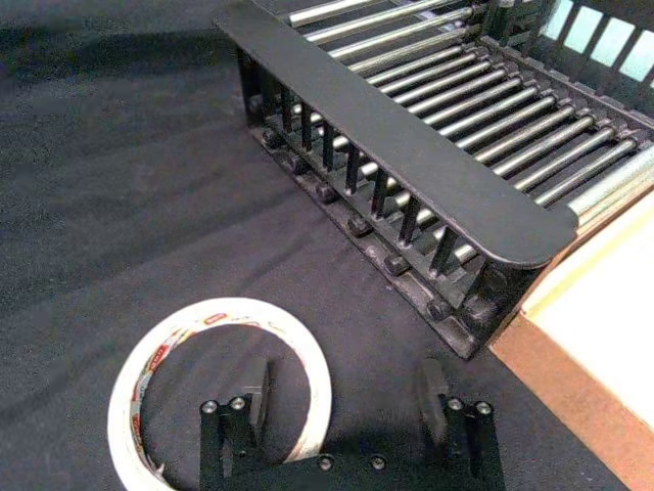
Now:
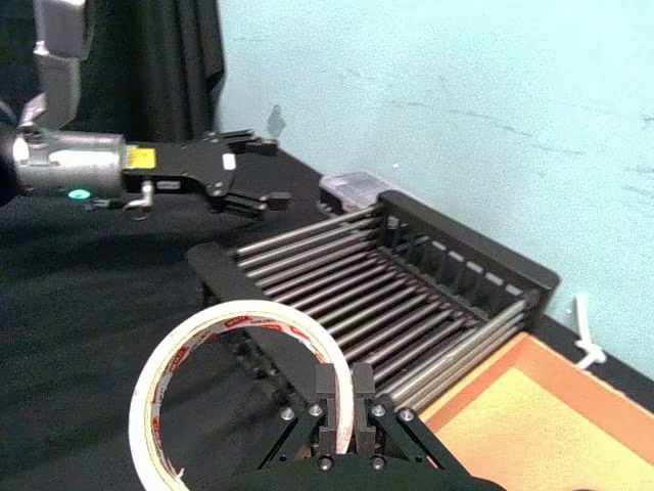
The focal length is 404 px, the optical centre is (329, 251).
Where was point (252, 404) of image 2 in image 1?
[321, 235]
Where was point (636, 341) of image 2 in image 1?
out of view
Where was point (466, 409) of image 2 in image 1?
[627, 247]
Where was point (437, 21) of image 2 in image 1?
out of view
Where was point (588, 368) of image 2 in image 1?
out of view
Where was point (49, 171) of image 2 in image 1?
out of view
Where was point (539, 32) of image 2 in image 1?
out of view
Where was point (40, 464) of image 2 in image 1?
[51, 302]
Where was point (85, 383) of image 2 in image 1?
[99, 208]
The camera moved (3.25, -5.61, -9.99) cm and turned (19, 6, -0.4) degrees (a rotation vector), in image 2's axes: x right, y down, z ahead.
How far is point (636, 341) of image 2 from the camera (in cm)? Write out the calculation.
Same point in image 1: out of view, so can't triangulate
Depth by eye ~ 39.8 cm
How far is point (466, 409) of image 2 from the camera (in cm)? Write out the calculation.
Same point in image 1: (627, 247)
Lens distortion: small
Corrected for the turn = (627, 247) rotated by (-19, -6, 0.4) degrees = (579, 383)
Disparity in x = 579 - 466 = 113 px
Pixels from centre = 579 - 329 = 250 px
Depth = (focal length * move right - pixels from centre * move ahead) / disparity = (404 * 3.25 - 250 * (-9.99)) / 113 = (1313 - (-2497.5)) / 113 = 3810.5 / 113 = 33.7 cm
